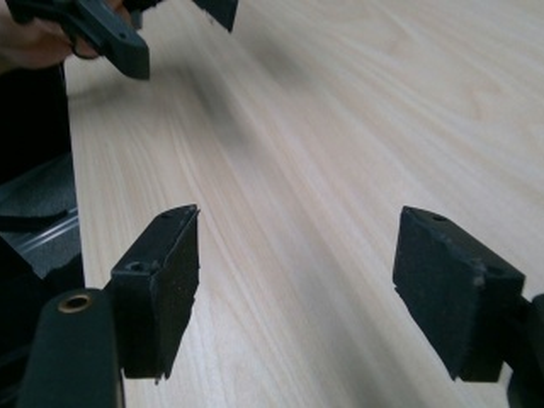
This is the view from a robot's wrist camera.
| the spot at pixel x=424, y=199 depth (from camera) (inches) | 7.2 |
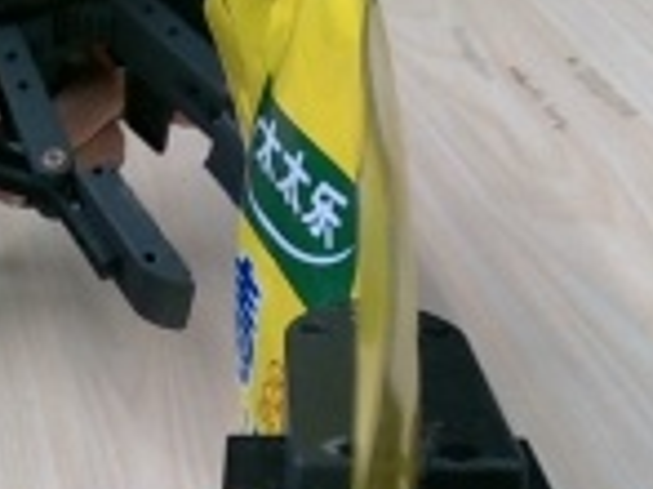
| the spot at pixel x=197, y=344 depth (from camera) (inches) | 14.1 |
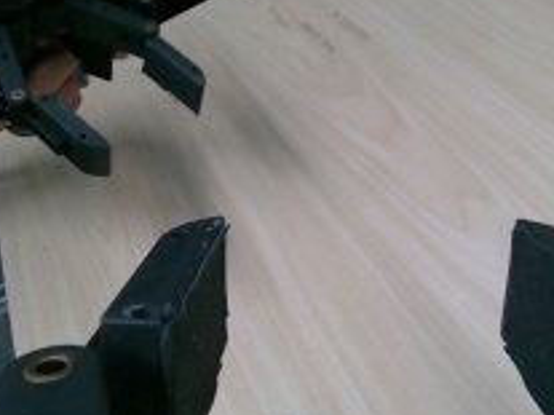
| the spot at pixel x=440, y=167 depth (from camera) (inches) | 12.6 |
